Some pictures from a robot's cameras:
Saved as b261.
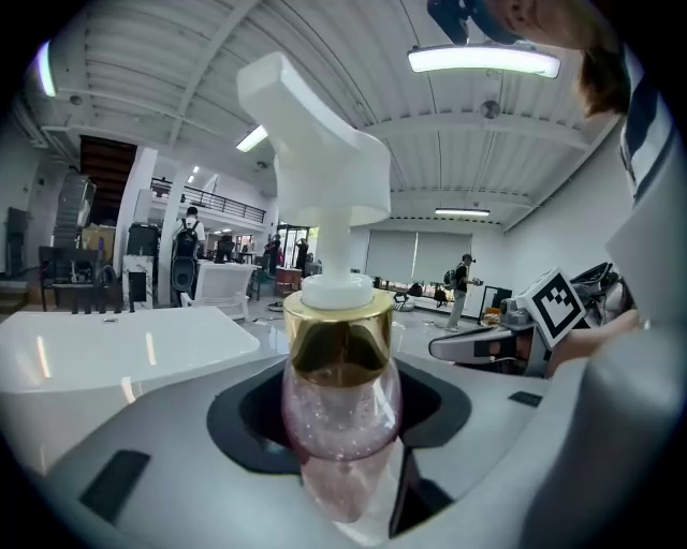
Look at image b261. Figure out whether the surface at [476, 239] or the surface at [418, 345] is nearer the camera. the surface at [418, 345]
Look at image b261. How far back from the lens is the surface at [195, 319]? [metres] approximately 0.75 m
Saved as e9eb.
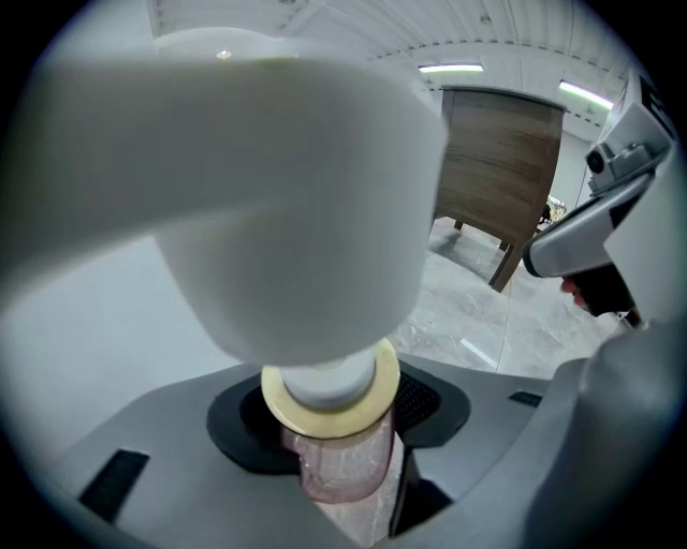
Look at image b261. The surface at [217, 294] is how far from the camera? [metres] approximately 1.10 m
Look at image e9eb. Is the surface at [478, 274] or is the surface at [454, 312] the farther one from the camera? the surface at [478, 274]
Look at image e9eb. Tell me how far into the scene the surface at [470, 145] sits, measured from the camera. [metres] approximately 0.40 m
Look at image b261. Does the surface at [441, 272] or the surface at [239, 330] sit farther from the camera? the surface at [441, 272]
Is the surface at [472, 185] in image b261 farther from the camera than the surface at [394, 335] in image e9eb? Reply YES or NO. YES
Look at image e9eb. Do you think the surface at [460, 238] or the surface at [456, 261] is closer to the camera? the surface at [456, 261]
